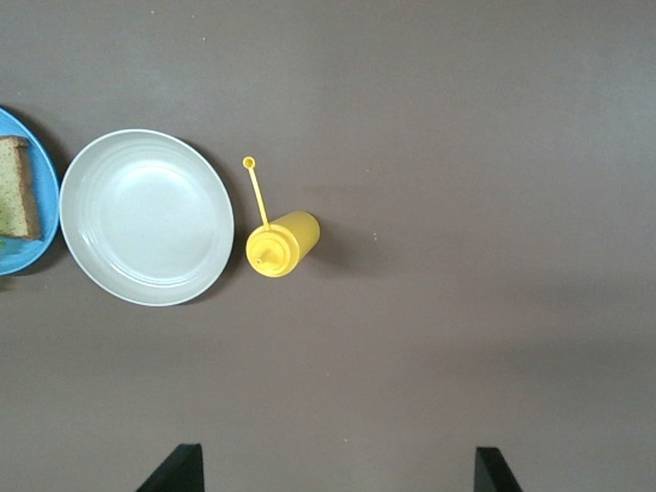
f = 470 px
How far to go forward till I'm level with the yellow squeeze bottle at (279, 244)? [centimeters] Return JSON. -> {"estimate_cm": 24.1}
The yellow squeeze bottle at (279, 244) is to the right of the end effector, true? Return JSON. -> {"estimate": false}
